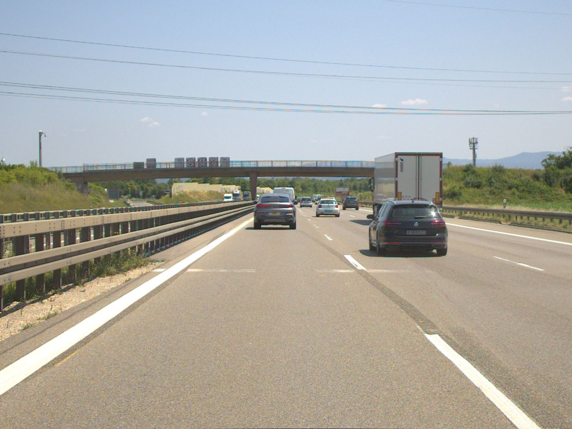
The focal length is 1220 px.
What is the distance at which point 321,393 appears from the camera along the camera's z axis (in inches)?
369

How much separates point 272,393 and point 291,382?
54cm

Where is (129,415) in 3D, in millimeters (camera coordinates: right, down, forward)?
(-1075, 1375, 8475)

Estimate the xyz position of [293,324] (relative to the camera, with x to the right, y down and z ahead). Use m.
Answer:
(0.09, 1.27, 14.25)

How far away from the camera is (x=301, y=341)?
41.5ft

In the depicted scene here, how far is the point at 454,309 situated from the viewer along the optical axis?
1636cm

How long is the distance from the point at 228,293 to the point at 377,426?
35.1ft

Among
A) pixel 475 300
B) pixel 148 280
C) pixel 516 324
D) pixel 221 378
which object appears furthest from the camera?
pixel 148 280

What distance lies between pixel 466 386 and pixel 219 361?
8.03 feet

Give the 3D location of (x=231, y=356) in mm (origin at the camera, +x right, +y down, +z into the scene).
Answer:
(-509, 1322, 11516)

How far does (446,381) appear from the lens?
32.7 ft

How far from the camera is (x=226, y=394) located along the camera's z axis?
31.0ft

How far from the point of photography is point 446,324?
1439 cm

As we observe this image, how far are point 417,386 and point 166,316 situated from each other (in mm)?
5947

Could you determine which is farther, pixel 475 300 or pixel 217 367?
pixel 475 300

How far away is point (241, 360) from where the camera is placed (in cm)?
1117

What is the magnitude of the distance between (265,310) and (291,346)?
3.64 metres

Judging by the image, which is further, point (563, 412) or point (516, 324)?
point (516, 324)

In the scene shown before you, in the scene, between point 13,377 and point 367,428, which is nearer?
point 367,428

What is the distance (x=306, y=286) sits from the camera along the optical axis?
19.8m

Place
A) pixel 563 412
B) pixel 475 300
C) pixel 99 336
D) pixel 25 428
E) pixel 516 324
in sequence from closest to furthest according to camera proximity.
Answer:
pixel 25 428 → pixel 563 412 → pixel 99 336 → pixel 516 324 → pixel 475 300

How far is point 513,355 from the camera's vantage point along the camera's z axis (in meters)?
11.7

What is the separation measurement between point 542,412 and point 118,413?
2958 mm
